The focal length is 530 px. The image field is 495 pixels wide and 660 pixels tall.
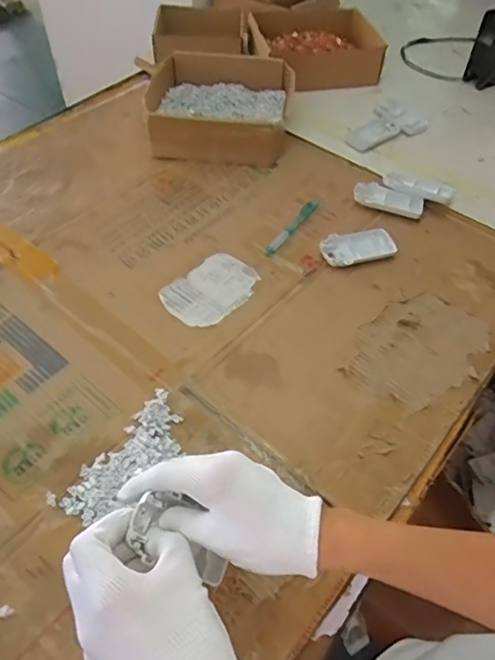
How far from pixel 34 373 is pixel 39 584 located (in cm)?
20.9

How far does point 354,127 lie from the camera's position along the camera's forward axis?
0.826 metres

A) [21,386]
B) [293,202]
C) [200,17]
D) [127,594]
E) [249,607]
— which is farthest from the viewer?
[200,17]

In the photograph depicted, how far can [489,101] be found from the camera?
848 mm

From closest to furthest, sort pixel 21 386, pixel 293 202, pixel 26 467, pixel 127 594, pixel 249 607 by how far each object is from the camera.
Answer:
pixel 127 594 < pixel 249 607 < pixel 26 467 < pixel 21 386 < pixel 293 202

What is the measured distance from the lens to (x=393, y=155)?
79.1 cm

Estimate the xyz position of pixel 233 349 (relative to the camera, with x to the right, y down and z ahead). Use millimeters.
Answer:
(-16, 21, 571)

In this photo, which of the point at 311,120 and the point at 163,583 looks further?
the point at 311,120

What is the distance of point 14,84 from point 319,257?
1865mm

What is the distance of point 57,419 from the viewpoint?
516 mm

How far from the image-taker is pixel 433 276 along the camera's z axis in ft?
2.136

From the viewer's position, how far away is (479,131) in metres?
0.809

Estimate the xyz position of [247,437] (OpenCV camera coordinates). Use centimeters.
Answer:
(0.0, 10.5, 51.3)

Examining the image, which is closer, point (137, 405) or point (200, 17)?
point (137, 405)

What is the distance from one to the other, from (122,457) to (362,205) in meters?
0.456

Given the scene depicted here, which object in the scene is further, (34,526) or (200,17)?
(200,17)

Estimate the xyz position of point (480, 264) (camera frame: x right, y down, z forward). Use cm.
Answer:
(29.3, -8.3, 66.1)

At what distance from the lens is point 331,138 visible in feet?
2.626

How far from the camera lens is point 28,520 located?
45.7 cm

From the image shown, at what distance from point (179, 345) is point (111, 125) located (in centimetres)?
47.1

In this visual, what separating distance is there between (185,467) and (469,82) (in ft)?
2.788

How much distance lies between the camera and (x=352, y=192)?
729mm

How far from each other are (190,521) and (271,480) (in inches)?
2.48
